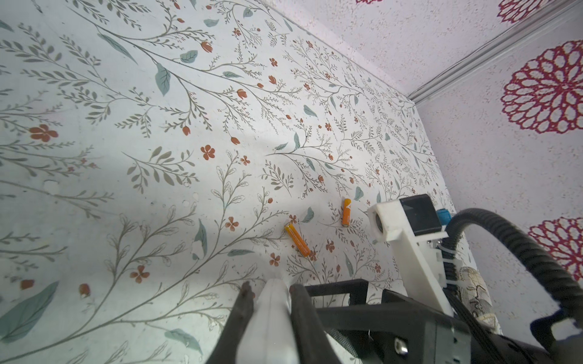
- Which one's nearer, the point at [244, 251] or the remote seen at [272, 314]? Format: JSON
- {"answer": "remote seen at [272, 314]"}
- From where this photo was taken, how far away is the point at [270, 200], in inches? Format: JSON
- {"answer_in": 10.0}
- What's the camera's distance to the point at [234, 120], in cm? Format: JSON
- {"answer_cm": 26.4}
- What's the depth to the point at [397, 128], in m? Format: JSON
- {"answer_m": 0.558}
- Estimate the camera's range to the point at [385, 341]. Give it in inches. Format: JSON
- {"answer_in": 5.0}
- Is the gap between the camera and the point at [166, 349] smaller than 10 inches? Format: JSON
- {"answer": true}
